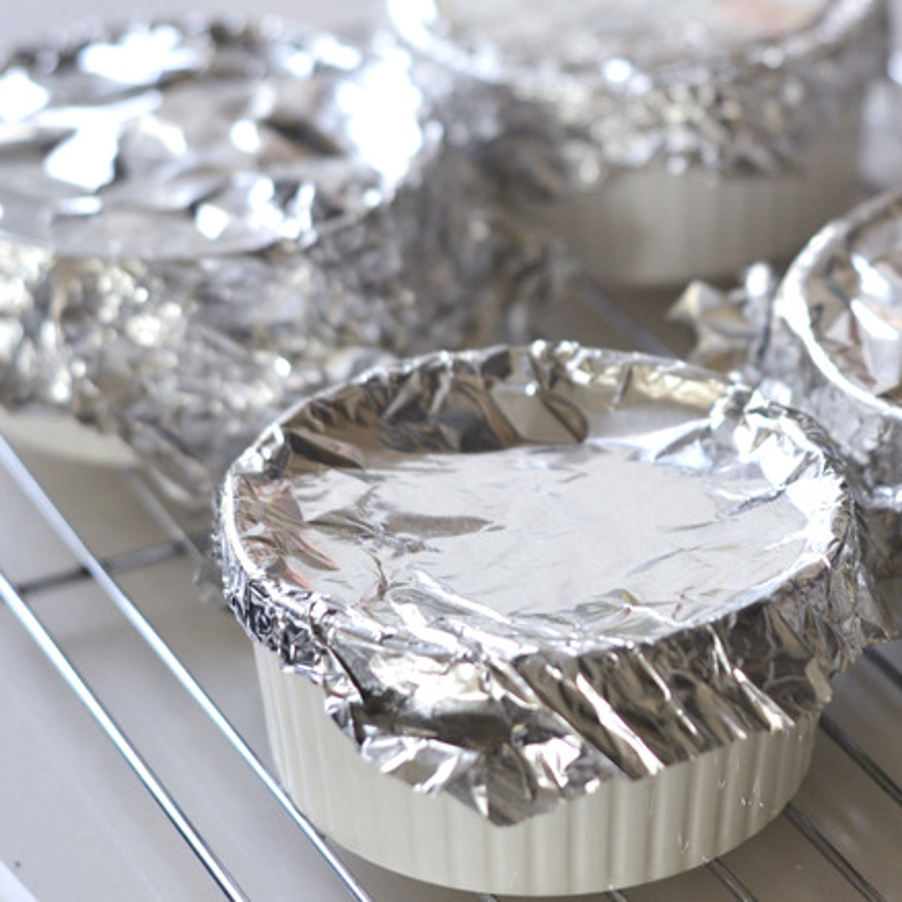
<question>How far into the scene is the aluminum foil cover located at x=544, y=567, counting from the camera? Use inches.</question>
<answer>Its depth is about 18.5 in.</answer>
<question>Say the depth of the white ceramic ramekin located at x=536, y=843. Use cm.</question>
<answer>About 44.7 cm.</answer>
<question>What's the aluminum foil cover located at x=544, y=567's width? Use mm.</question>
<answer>Around 106 mm across.</answer>
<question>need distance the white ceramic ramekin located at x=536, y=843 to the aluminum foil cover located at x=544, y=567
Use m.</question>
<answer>Estimated: 0.048 m.</answer>
